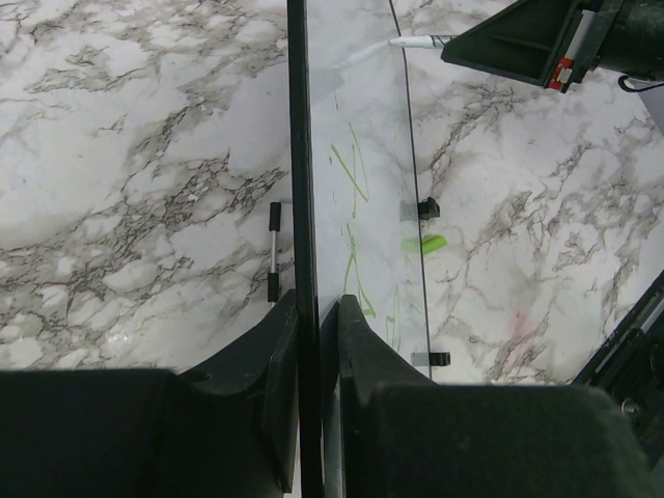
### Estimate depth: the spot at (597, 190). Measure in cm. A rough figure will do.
54 centimetres

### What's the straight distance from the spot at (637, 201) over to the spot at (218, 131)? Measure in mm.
572 millimetres

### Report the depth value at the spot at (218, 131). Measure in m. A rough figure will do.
0.37 metres

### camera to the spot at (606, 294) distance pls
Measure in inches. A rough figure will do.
20 inches

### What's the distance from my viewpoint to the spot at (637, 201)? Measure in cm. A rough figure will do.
57 centimetres

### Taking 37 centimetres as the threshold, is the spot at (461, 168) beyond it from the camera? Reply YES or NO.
YES

